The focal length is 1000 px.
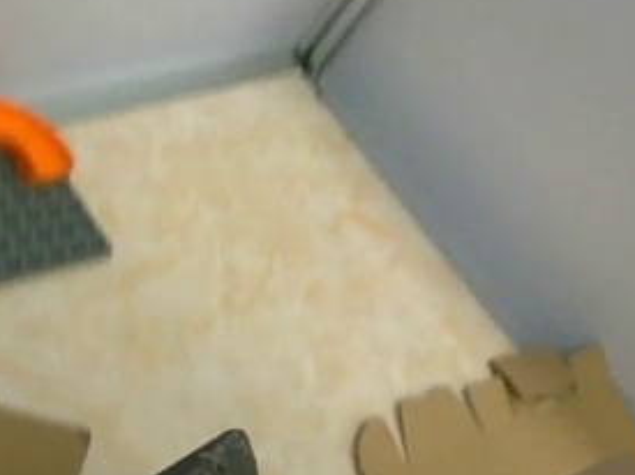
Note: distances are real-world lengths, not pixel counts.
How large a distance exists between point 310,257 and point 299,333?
3.16 inches

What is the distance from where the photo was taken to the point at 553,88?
88.5 centimetres

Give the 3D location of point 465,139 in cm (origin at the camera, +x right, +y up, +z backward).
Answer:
(14.4, 9.4, -96.1)

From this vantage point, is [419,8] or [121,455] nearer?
[121,455]

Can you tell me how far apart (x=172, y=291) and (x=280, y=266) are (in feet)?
0.335

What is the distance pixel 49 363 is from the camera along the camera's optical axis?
669mm

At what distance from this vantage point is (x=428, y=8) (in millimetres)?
943

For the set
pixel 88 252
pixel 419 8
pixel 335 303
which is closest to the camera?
pixel 88 252

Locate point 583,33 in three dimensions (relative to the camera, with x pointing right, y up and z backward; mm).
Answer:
(229, 177, -850)

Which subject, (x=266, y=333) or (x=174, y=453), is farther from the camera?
(x=266, y=333)

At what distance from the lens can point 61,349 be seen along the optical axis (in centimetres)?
67.9

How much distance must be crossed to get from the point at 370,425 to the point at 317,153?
0.275 meters

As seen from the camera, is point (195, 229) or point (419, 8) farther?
point (419, 8)

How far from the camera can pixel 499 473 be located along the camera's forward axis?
802 mm

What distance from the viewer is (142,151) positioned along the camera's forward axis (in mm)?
820

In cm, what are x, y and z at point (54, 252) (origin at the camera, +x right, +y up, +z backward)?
(-17.1, -1.2, -71.0)

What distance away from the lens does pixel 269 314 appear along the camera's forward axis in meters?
0.783

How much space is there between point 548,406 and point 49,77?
48.9cm

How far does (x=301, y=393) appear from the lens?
0.753 meters

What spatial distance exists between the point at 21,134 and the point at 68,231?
72 millimetres

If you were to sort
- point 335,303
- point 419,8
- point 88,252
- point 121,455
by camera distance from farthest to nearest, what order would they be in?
point 419,8
point 335,303
point 88,252
point 121,455

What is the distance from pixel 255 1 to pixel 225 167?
152mm

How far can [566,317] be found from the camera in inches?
37.19
